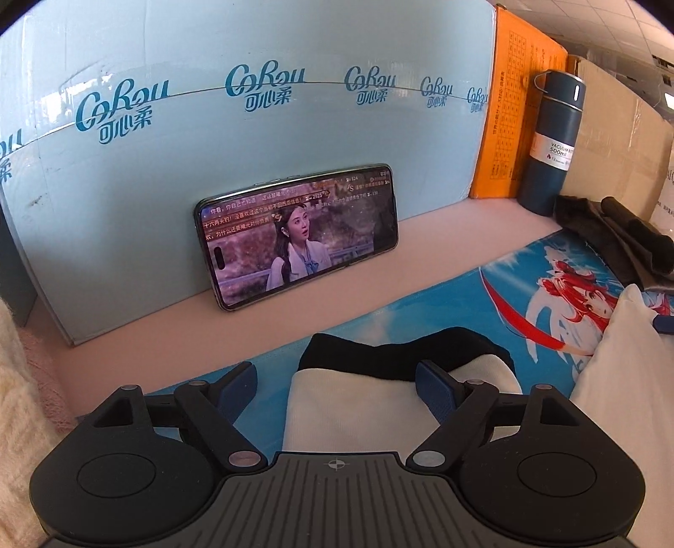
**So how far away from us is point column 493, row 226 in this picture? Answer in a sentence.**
The depth is 320 mm.

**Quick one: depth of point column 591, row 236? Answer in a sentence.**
It's 303 mm away.

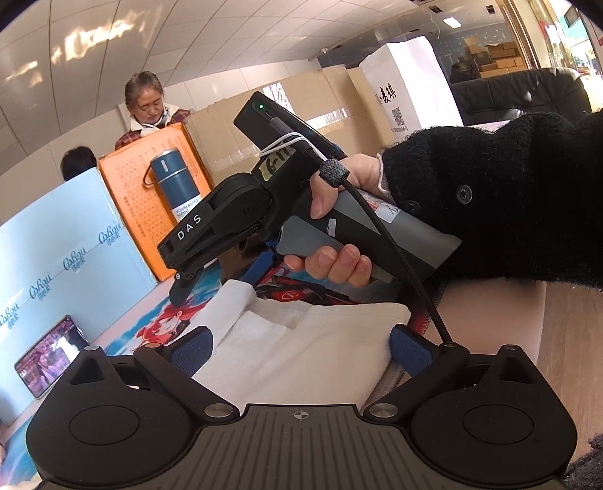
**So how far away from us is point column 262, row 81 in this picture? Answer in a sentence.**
The depth is 4614 mm.

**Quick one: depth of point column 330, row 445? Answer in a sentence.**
It's 48 mm away.

